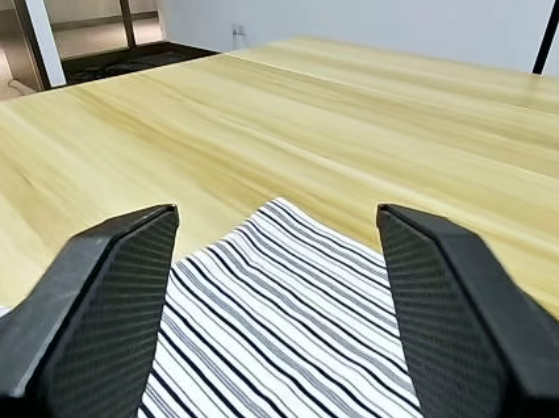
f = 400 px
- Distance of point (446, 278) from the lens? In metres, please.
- Its depth is about 0.065 metres.
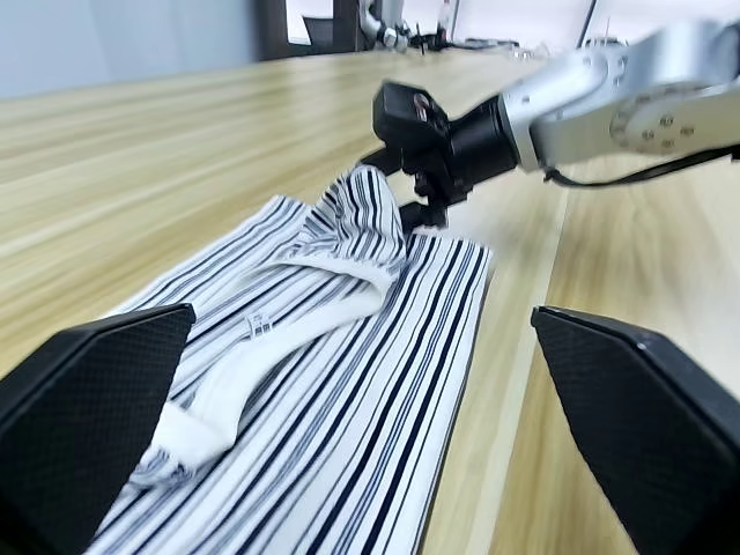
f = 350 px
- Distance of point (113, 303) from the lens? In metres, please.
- Its depth is about 0.229 metres.
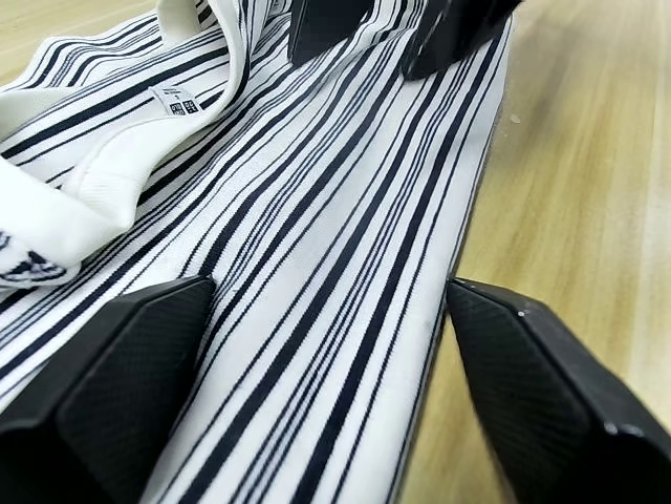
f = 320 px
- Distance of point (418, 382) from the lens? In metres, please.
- Its depth is about 0.079 metres.
